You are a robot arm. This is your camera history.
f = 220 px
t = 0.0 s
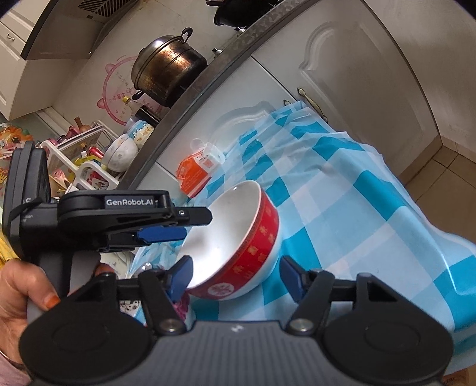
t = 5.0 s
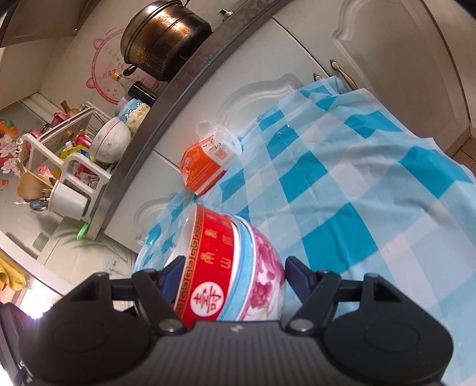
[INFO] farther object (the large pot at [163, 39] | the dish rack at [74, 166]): the dish rack
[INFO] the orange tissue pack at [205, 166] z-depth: 39.2 cm
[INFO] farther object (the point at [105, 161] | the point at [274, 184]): the point at [105, 161]
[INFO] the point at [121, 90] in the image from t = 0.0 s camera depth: 87.3 cm
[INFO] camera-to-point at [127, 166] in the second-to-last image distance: 60.2 cm
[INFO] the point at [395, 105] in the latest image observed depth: 37.6 cm
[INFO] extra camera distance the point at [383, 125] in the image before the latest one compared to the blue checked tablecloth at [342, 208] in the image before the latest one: 36.1 cm
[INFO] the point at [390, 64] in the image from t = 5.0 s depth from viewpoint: 31.7 cm
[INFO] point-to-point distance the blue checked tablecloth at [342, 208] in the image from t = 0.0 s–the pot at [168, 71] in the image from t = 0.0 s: 66.0 cm
